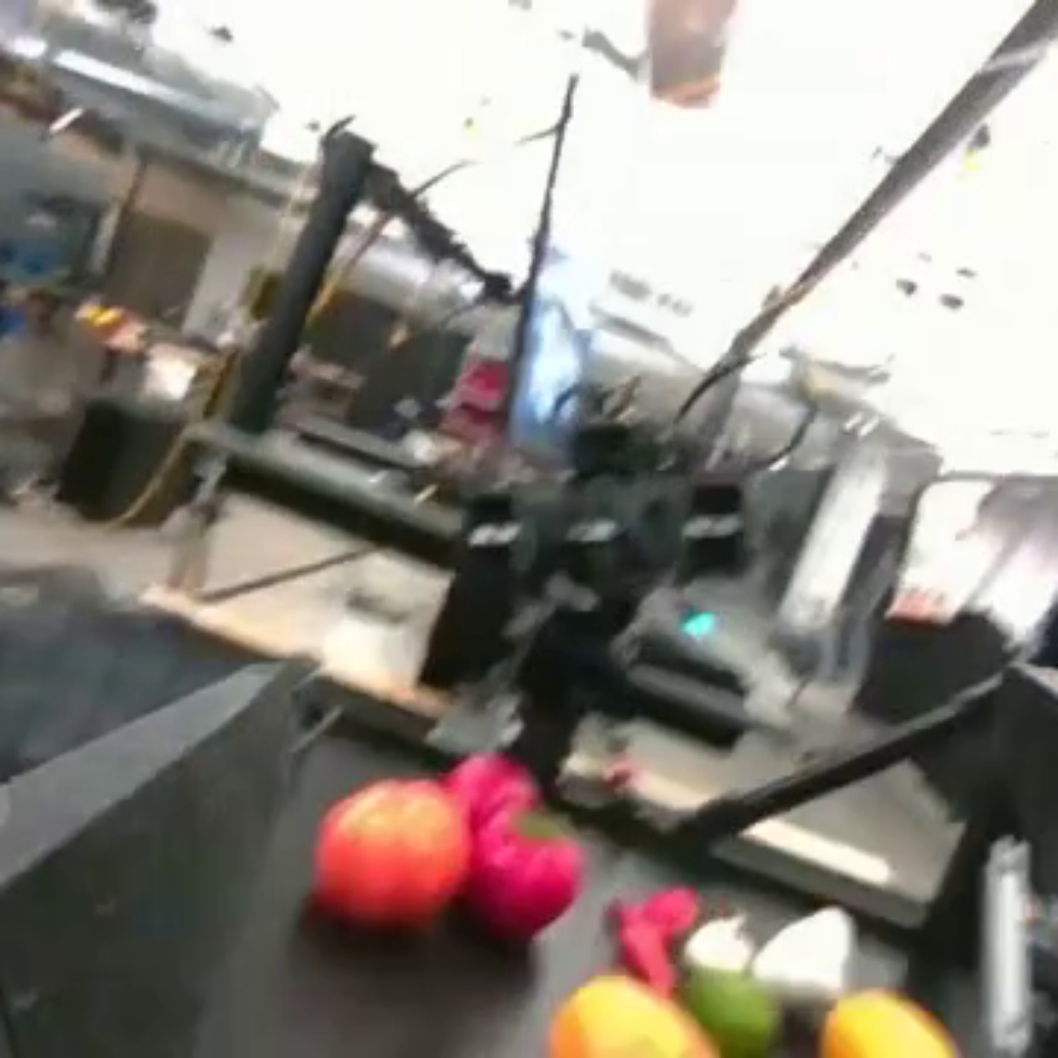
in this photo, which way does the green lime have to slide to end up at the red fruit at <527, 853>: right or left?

left

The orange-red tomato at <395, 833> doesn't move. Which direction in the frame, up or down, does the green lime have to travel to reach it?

up

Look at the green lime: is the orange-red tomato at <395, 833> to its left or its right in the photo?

left

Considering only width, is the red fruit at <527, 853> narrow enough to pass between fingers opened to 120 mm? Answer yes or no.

yes

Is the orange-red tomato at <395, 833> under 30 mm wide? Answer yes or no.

no

